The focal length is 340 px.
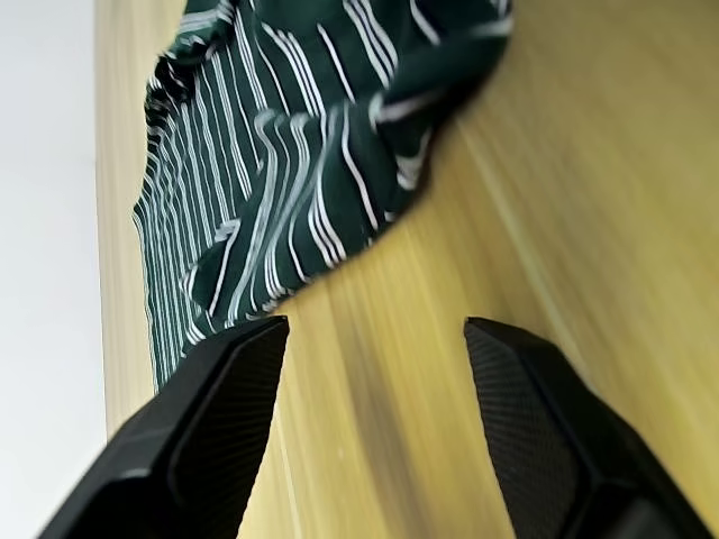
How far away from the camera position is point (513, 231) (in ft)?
0.318

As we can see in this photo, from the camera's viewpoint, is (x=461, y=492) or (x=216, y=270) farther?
(x=216, y=270)

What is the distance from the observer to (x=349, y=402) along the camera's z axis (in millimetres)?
142

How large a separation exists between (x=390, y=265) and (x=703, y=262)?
3.30 inches

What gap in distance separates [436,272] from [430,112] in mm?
51

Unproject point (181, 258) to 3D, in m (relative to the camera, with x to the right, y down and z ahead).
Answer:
(-0.162, -0.029, 0.300)

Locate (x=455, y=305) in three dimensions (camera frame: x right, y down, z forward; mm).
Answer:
(29, 5, 110)

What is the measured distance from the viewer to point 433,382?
0.376ft

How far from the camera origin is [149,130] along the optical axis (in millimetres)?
354

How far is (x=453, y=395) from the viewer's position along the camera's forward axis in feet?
0.358

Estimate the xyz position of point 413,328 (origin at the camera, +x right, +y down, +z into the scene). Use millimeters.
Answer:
(17, 13, 121)

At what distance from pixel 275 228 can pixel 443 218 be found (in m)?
0.092

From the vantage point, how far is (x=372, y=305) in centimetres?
13.4

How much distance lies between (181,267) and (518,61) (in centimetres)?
29.3

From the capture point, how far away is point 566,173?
0.087 meters

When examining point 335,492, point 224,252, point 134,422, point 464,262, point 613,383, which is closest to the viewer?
point 134,422

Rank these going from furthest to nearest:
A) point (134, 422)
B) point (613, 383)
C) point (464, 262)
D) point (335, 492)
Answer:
point (335, 492)
point (464, 262)
point (613, 383)
point (134, 422)

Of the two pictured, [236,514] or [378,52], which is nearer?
[236,514]

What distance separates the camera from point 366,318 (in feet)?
0.446

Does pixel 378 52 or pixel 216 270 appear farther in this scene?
pixel 216 270

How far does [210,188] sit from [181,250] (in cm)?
7.8

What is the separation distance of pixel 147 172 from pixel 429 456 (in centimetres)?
41.1

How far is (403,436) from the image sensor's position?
122 millimetres
